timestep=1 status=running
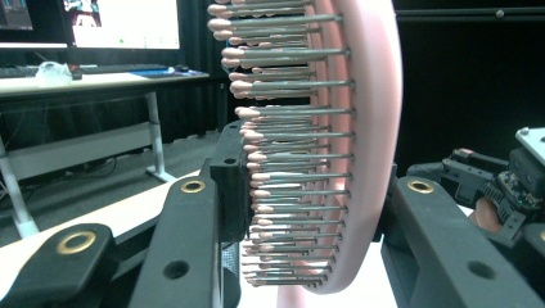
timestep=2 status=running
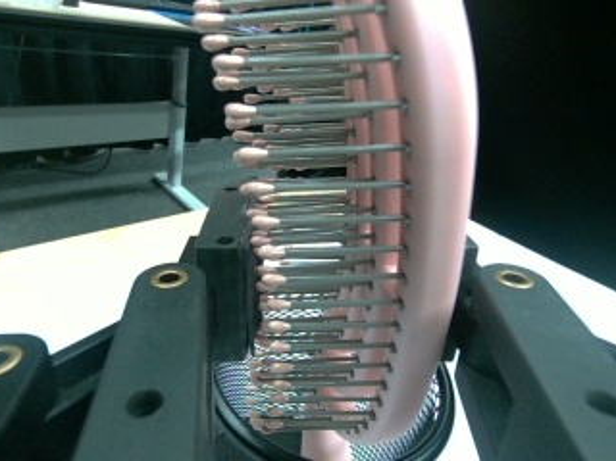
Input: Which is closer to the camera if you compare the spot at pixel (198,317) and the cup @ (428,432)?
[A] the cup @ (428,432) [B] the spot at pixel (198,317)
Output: B
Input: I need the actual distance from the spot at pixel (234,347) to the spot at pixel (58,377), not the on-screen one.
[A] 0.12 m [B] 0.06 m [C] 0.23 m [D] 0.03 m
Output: D
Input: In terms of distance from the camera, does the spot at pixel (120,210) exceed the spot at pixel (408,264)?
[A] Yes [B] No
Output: A
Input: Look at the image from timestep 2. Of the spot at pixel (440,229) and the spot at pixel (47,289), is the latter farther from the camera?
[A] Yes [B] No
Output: A
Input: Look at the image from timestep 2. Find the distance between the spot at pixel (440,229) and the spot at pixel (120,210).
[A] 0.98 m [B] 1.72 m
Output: B
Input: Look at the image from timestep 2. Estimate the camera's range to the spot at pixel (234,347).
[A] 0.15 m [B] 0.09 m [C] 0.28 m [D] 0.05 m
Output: B
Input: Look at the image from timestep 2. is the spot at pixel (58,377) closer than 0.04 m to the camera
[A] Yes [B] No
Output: B
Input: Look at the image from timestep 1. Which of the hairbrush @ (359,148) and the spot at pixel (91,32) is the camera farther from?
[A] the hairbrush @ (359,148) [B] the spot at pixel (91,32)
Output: B
